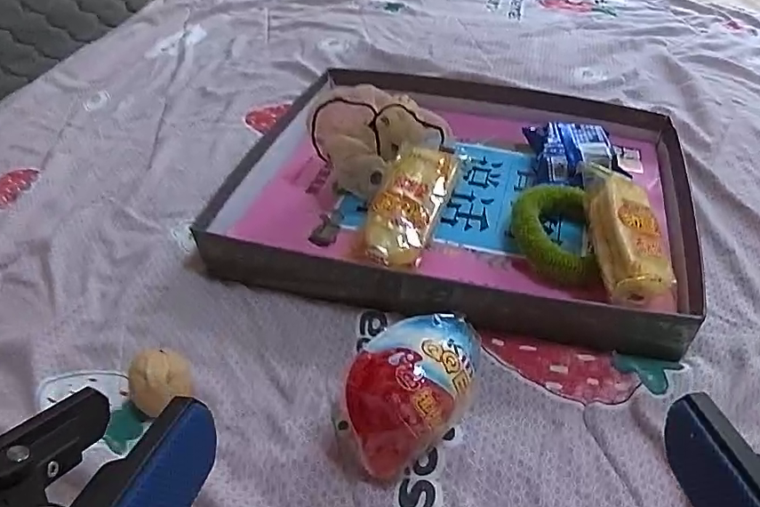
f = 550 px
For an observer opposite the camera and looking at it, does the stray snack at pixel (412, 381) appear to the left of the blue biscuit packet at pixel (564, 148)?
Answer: no
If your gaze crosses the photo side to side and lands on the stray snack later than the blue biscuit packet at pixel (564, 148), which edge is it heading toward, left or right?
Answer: left
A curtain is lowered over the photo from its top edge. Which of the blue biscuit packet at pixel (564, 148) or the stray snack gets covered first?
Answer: the blue biscuit packet
